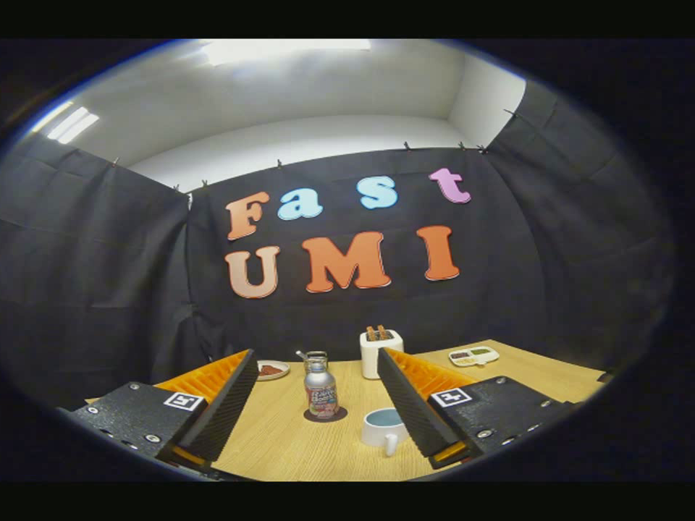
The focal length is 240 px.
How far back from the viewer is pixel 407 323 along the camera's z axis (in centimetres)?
84.8

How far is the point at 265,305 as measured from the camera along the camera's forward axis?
90.8 centimetres

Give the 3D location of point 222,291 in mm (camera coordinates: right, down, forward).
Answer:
(-563, 159, 962)

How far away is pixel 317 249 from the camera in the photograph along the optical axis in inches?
36.05

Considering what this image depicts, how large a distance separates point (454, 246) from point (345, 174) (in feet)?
1.852

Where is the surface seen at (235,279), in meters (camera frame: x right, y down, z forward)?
(-0.480, 0.094, 0.941)

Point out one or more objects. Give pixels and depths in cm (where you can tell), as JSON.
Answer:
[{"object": "white toaster", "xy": [369, 359]}, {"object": "small plate", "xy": [272, 370]}, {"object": "white cup", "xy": [383, 427]}, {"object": "small silver bottle", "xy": [321, 392], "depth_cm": 39.4}, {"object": "wooden table", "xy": [288, 441]}, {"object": "white dish", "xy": [473, 355]}]

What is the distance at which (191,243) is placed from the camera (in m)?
0.983

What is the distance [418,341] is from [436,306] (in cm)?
16.9

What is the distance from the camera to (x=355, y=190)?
0.949m

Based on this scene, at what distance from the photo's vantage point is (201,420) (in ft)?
0.172

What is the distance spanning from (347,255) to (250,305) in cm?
46.3

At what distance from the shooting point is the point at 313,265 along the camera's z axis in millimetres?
907

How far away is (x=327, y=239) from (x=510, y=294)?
0.821 meters

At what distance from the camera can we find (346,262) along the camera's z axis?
89.7 centimetres
